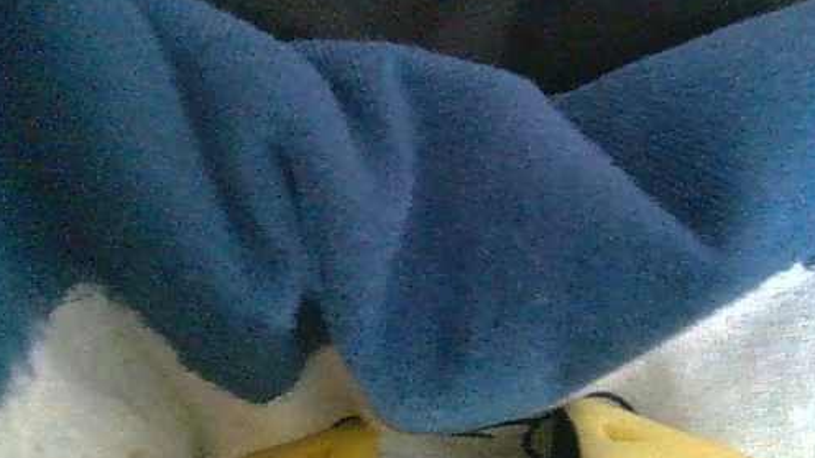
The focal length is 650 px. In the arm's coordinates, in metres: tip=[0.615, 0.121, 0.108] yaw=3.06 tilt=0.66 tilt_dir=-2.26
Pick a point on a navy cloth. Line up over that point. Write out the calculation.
Navy cloth: at (492, 240)
Spot straight below the gripper: (465, 435)
Error right in the image: about -0.005 m (measured in the arm's xy plane; from this camera angle, the point appears right of the landing spot)
Error up in the image: about 0.028 m
Image right, in the arm's axes = (cos(yaw), sin(yaw)) = (cos(3.06), sin(3.06)) = (-0.997, 0.082)
Image up, in the arm's axes = (-sin(yaw), cos(yaw)) = (-0.082, -0.997)
Move = error right * image right + error up * image up = -0.005 * (-0.997, 0.082) + 0.028 * (-0.082, -0.997) = (0.003, -0.028) m
New position = tip + move = (0.615, 0.121) + (0.003, -0.028) = (0.618, 0.093) m
Distance to move = sqrt(0.003^2 + (-0.028)^2) = 0.028 m
Lined up before the move (within 0.02 m)? 0.028 >= 0.02, so no
